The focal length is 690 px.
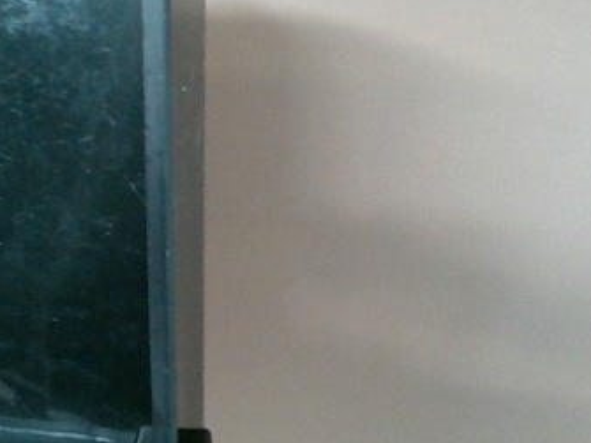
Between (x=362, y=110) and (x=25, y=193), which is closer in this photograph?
(x=25, y=193)

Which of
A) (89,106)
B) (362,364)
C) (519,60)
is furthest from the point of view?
(362,364)

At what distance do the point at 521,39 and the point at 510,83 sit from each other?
0.062ft

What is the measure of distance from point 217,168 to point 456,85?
11.2 centimetres

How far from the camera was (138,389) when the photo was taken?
22.1 centimetres

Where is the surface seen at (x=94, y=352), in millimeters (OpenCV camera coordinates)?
(-66, 43, 218)

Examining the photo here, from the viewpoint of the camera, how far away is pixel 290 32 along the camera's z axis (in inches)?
11.93

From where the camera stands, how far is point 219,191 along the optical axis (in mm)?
316

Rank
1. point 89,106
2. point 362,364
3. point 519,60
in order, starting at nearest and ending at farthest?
point 89,106 < point 519,60 < point 362,364

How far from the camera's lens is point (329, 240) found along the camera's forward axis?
1.054 ft

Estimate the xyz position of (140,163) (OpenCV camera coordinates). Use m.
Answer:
(-0.048, -0.018, 0.206)

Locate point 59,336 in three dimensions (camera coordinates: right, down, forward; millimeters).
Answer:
(-77, 38, 217)

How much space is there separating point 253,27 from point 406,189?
100 mm

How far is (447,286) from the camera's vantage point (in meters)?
0.33

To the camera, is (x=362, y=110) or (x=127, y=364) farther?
(x=362, y=110)

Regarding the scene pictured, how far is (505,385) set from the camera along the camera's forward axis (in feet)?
1.10

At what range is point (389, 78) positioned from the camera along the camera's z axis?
308 millimetres

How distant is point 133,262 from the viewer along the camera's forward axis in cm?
21.2

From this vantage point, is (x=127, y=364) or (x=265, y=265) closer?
(x=127, y=364)

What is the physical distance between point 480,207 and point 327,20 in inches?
4.29

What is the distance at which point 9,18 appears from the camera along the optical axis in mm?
195

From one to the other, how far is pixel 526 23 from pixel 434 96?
0.159 feet

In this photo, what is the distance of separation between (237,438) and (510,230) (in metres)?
0.17
